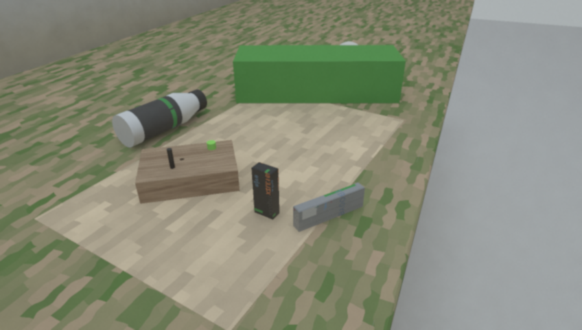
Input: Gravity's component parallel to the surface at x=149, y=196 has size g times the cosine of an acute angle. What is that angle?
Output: About 0°
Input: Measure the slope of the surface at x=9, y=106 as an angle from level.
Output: About 0°
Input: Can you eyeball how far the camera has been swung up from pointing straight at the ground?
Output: About 58°
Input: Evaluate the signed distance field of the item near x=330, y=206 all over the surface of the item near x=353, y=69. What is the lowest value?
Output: About 10 inches
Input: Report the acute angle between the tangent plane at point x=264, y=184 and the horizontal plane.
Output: About 90°
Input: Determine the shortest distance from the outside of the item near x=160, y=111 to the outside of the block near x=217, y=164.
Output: About 2 inches
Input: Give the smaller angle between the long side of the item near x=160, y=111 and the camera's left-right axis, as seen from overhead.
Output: About 54°
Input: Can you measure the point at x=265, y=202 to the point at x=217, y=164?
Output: About 3 inches
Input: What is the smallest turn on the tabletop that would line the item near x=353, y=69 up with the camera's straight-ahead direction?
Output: About 89°
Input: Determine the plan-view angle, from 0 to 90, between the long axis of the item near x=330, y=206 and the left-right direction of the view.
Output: About 30°
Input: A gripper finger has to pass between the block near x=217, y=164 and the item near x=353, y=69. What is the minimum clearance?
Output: About 7 inches
